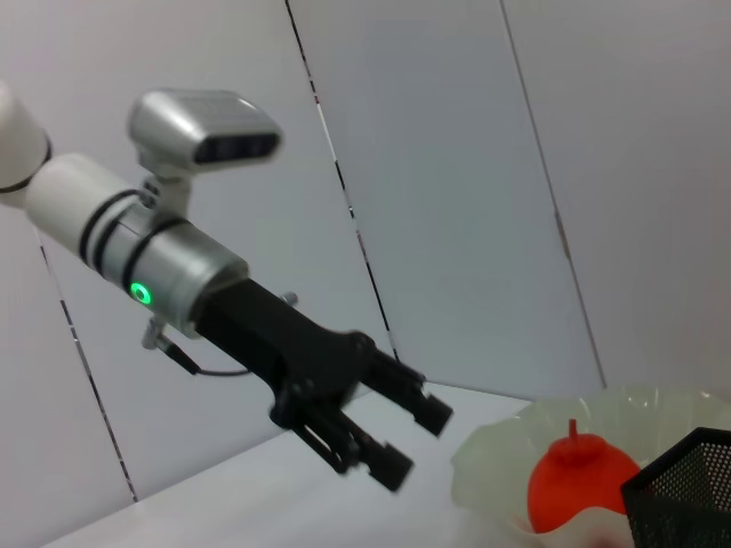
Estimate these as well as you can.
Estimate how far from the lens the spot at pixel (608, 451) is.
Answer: ~47.6 cm
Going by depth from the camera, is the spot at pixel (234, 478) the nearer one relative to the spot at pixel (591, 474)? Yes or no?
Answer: no
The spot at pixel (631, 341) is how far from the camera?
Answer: ~62.6 cm
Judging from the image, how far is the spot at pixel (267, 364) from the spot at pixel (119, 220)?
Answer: ~12.8 cm
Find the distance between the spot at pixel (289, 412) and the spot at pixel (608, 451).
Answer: ~22.7 cm
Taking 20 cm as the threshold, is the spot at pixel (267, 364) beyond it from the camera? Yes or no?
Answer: yes
